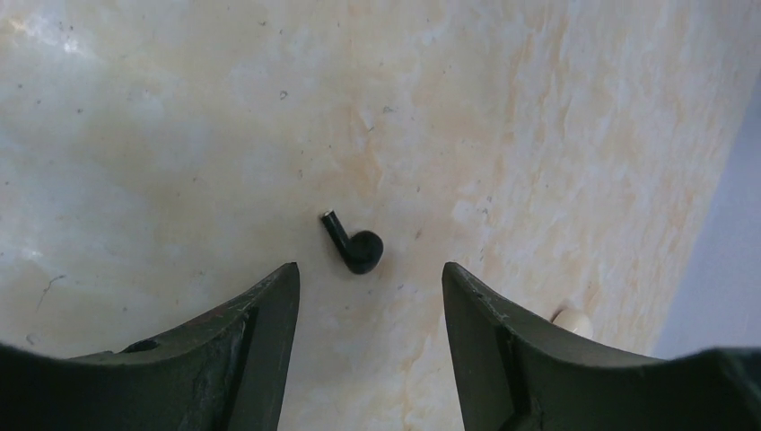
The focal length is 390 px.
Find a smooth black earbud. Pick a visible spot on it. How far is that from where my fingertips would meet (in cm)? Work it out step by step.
Where the fingertips would meet: pixel (370, 272), depth ≈ 14.9 cm
Smooth black earbud: pixel (360, 250), depth ≈ 16.6 cm
Forward = object depth - fingertip depth = 16.6 - 14.9 = 1.7 cm
Right of the fingertips ≈ -0.5 cm
Down from the fingertips ≈ -0.7 cm
Straight-line distance = √(forward² + right² + down²) = √(1.7² + (-0.5)² + (-0.7)²) = 1.9 cm
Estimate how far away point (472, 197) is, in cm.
20.8
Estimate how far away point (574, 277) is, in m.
0.305
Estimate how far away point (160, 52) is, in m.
0.110
